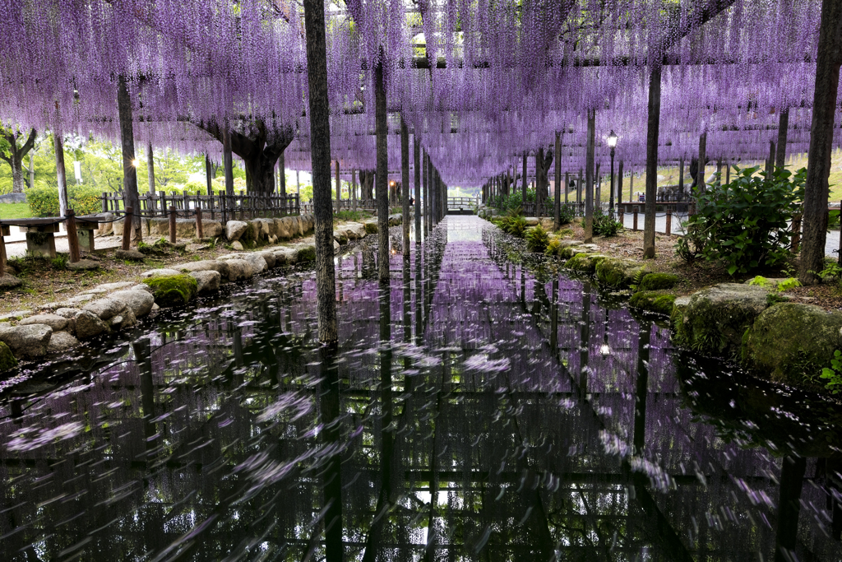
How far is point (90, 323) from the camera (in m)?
5.383
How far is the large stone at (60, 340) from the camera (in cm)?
500.4
